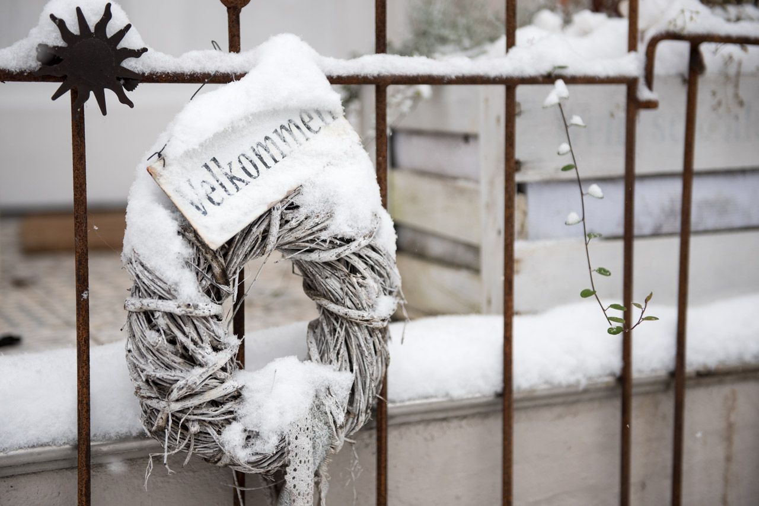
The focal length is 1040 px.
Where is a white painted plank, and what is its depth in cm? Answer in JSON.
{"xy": [492, 197], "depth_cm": 165.5}
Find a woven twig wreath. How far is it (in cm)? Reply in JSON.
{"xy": [209, 352], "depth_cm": 108.0}
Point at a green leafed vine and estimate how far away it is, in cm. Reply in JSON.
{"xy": [588, 236], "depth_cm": 129.8}
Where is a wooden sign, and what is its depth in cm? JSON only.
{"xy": [251, 167], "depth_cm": 110.5}
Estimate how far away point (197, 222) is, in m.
1.069
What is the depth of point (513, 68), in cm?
129.6
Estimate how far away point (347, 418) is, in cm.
118.6
